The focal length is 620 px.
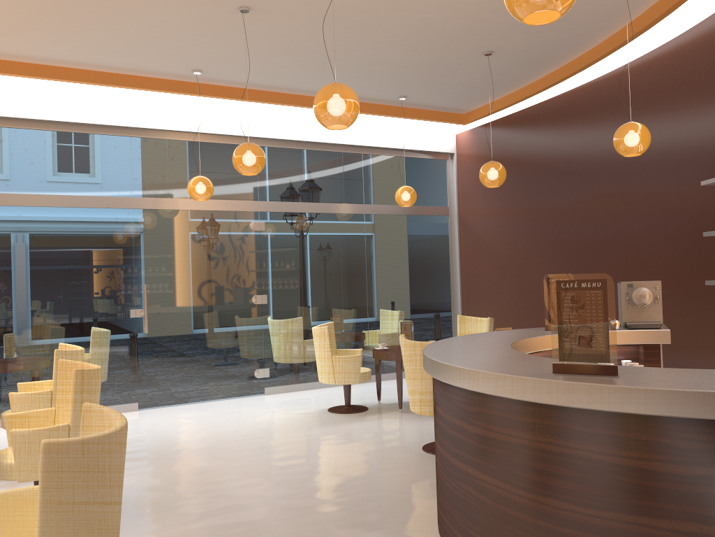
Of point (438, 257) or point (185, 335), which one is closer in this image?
point (185, 335)

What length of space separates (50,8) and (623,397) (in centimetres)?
560

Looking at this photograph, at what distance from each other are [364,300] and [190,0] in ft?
16.3

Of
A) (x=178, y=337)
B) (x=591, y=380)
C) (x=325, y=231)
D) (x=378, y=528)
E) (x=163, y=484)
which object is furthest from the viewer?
(x=325, y=231)

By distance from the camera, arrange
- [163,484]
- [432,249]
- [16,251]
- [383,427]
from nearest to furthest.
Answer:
1. [163,484]
2. [383,427]
3. [16,251]
4. [432,249]

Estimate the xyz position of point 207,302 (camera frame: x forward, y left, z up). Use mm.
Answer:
(8091, 1957, -442)

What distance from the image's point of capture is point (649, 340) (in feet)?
14.3

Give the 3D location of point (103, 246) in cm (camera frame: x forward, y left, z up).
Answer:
(752, 308, 27)

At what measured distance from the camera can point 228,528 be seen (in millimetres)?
3868

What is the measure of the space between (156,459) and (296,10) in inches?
166

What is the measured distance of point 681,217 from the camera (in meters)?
6.08

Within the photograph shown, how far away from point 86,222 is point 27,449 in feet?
13.8

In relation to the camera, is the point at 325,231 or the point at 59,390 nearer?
the point at 59,390

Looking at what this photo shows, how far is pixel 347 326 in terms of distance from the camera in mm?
9030

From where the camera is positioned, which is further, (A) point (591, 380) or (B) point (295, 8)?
(B) point (295, 8)

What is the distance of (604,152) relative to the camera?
23.6ft

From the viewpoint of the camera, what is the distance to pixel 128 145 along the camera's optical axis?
769 cm

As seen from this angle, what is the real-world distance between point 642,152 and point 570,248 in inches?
106

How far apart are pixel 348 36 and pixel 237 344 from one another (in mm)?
4176

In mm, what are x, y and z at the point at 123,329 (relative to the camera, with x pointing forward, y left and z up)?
(7596, 2874, -749)

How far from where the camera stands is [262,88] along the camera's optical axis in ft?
25.9

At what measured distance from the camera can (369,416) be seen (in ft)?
22.6

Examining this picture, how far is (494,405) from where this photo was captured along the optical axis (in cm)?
275
